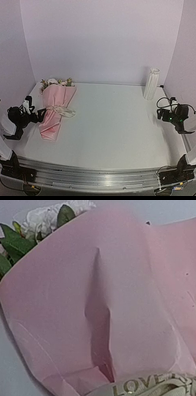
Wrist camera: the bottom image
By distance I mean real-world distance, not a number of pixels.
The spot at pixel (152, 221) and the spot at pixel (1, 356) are 37.5 centimetres apart.
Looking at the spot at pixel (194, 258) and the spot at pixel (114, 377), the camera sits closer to the spot at pixel (114, 377).
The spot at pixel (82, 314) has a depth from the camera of 21.4 centimetres.
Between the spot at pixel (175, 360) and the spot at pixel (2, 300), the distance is 18.6 centimetres.
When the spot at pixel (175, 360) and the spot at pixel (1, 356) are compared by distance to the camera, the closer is the spot at pixel (175, 360).
